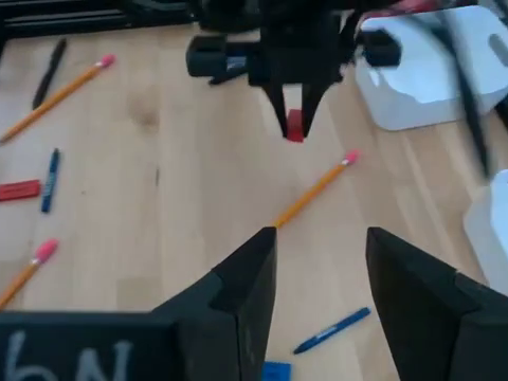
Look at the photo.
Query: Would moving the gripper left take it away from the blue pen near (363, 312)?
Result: yes
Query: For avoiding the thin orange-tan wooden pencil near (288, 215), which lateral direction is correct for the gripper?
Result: right
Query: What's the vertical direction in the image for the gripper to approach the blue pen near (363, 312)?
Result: down
